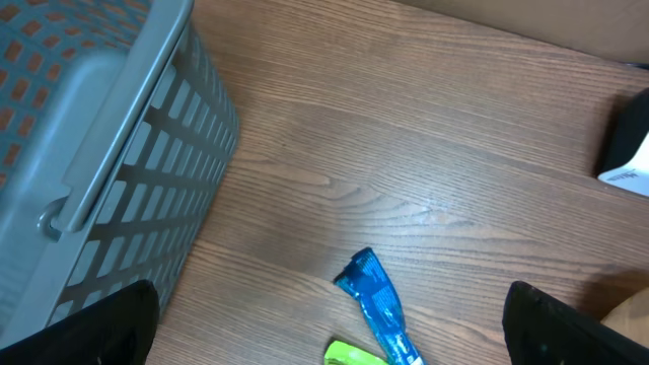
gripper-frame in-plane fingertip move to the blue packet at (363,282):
Right 44 mm, then down 198 mm
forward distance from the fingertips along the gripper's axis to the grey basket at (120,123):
69 mm
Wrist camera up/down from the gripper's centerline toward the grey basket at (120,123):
Up
